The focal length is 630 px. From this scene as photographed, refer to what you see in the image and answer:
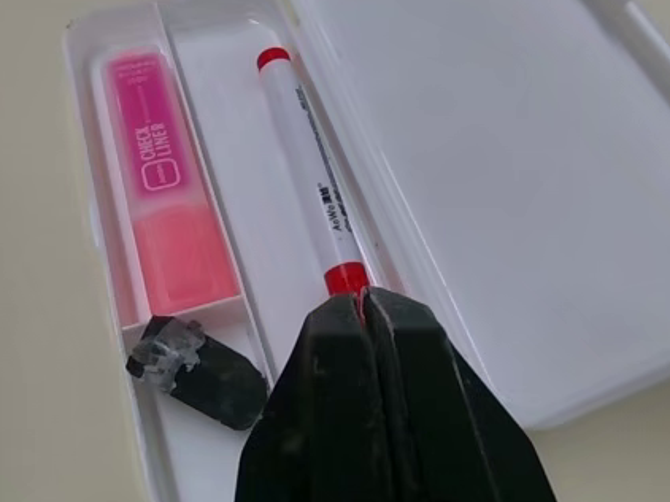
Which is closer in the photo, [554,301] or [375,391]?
[375,391]

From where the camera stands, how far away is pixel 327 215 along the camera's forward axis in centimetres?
20.1

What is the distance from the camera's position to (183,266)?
0.185 metres

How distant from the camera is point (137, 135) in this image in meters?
0.207

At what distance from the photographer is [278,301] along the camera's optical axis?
0.197 meters

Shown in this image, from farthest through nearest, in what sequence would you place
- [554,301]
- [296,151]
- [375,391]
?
[296,151] → [554,301] → [375,391]

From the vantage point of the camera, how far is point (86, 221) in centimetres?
20.7

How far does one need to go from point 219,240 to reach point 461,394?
0.131 metres

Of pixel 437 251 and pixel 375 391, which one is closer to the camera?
pixel 375 391

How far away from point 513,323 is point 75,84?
17.5 centimetres

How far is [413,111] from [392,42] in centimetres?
2.9

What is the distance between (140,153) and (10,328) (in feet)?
0.225

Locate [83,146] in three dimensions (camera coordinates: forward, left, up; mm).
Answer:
(212, 87, 36)

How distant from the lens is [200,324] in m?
0.182

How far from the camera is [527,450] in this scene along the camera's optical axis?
6.6 centimetres

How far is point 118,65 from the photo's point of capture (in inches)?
8.74

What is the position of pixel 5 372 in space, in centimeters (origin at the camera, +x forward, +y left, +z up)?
(18.0, 9.8, -3.6)
